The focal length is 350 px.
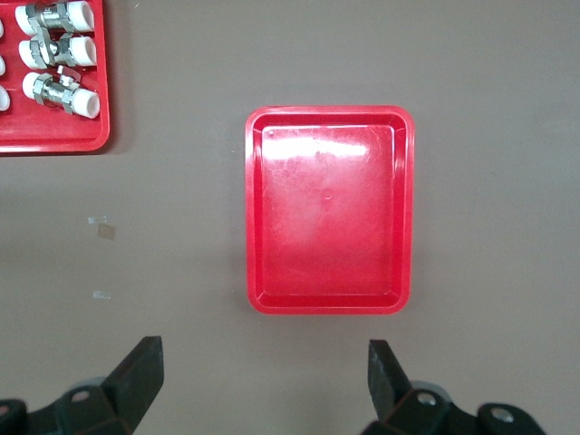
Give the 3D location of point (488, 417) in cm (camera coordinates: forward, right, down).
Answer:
(9.6, 5.4, 5.5)

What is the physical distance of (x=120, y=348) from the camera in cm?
61.6

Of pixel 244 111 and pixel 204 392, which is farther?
pixel 204 392

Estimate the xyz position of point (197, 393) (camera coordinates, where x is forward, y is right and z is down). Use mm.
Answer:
(622, -170, 312)

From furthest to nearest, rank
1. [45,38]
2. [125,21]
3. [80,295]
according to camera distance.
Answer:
[80,295]
[125,21]
[45,38]

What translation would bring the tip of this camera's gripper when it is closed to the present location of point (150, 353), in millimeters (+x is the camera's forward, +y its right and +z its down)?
(-26, -45, -7)

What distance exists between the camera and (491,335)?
1.971 feet

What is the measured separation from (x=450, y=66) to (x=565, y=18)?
7.39 inches

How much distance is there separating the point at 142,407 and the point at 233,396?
0.550 meters

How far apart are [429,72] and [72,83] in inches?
22.11

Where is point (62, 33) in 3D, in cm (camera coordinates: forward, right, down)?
(54.6, -36.2, -29.2)

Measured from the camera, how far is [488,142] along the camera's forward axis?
57.0 centimetres

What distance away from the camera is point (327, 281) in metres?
0.594

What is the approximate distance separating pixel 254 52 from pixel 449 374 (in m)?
0.639

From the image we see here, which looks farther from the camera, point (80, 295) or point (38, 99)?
point (80, 295)

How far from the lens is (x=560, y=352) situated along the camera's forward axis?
0.601 metres

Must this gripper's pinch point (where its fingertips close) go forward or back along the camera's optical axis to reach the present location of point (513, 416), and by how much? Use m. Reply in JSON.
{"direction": "back", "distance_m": 0.070}

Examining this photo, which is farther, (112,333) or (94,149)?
(112,333)

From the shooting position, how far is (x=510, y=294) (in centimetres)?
59.3

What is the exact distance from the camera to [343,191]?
58.0 cm

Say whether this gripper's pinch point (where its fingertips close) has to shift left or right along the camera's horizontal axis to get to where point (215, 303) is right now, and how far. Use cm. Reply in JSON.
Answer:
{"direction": "left", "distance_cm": 12.2}

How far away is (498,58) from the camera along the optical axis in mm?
556

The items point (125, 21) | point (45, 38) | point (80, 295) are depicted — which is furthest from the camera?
point (80, 295)

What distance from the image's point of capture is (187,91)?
22.49 inches

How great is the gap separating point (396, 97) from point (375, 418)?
1.820 ft

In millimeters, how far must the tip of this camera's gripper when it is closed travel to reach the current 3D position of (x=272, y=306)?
414

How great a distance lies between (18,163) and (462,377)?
0.847 metres
